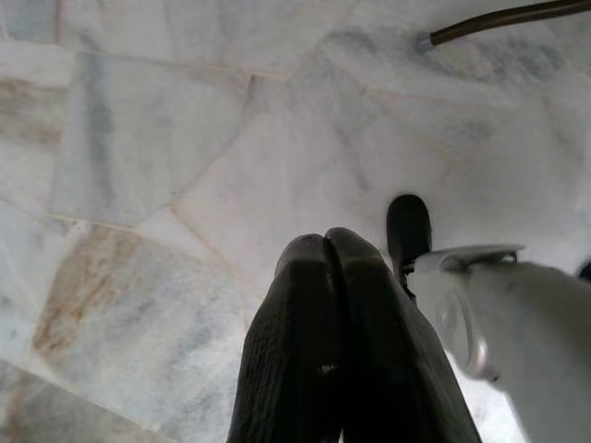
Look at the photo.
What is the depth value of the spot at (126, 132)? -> approximately 28.3 inches
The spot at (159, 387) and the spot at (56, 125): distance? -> approximately 21.7 inches
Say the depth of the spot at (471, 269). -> approximately 11.2 inches
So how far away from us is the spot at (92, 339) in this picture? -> approximately 27.8 inches
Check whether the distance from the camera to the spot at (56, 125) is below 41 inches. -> yes
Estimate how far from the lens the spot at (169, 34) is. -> approximately 28.0 inches
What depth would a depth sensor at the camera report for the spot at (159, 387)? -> approximately 27.1 inches
